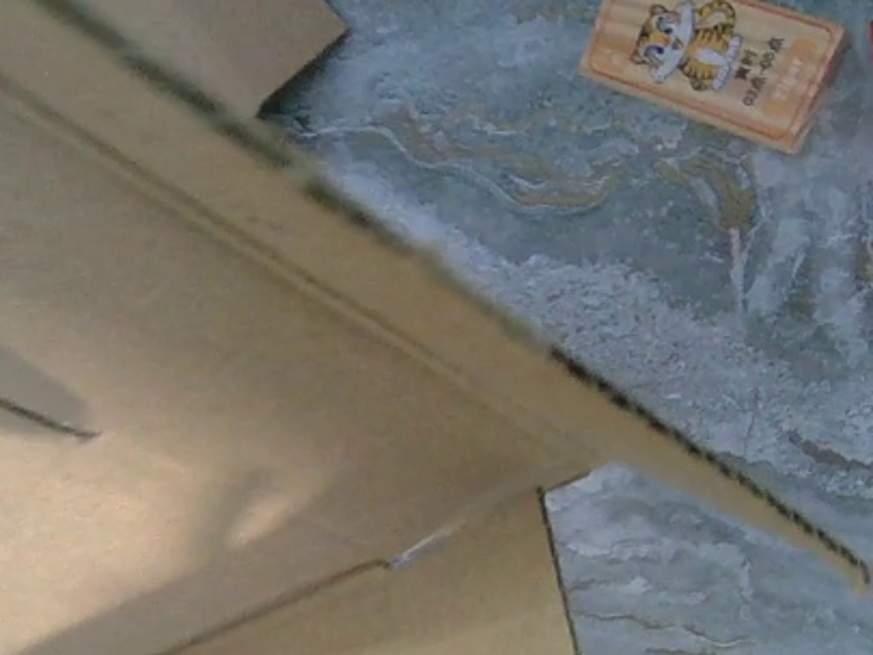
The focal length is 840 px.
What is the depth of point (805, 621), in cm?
23.0
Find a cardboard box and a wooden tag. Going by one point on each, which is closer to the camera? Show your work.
Cardboard box: at (141, 438), depth ≈ 10.7 cm
Wooden tag: at (744, 65), depth ≈ 20.2 cm
Compare the depths: 10.7 < 20.2
Closer: cardboard box
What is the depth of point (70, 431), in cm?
10.6
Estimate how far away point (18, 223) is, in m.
0.077
